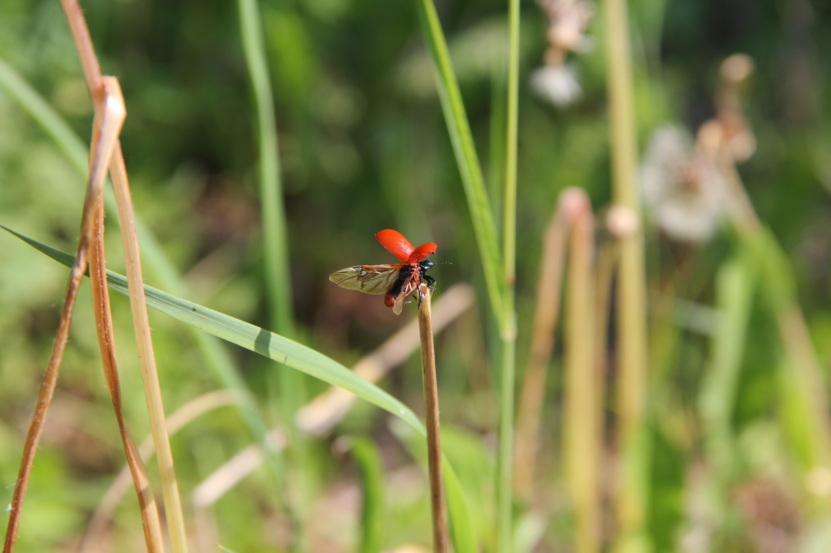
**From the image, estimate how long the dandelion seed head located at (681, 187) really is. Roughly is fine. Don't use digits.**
thirty-seven millimetres

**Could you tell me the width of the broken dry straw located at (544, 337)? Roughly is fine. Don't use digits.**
six millimetres

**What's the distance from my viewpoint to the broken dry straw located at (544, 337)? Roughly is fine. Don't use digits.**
one hundred seventy-six millimetres

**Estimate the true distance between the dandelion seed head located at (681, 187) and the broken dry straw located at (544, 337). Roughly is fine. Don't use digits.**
seventy-six millimetres

